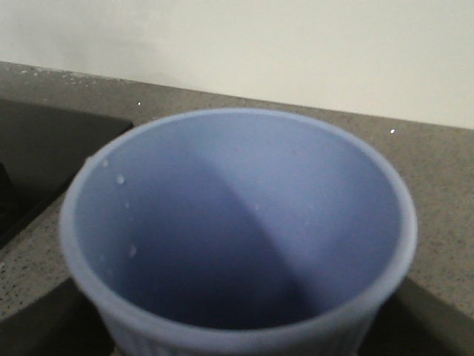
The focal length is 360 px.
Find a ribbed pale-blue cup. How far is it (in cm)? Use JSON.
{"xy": [237, 223], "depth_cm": 13.7}
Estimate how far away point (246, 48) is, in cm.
39.6
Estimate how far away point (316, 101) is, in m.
0.40
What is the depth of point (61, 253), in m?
0.23
